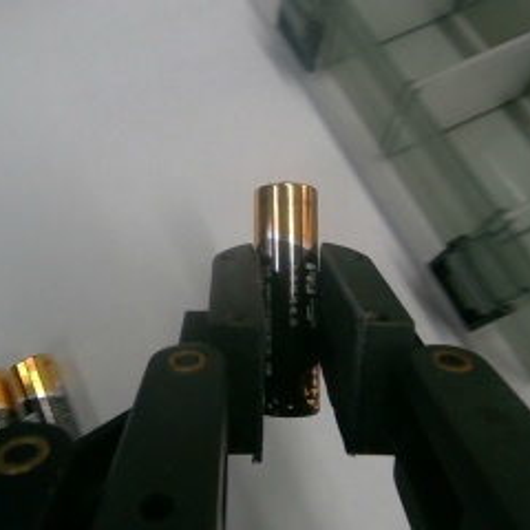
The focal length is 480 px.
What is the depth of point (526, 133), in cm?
18.4
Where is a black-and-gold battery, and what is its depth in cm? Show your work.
Location: (36, 376)
Edge pixels: (20, 407), (64, 392)
Size in pixels = √((64 − 20)² + (407 − 392)²) = 46 px
Physical size ≈ 1.4 cm
Depth = focal length × physical size ÷ size in pixels = 480 × 1.4 ÷ 46 = 14.6 cm
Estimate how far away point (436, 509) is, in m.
0.060
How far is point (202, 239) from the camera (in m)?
0.180
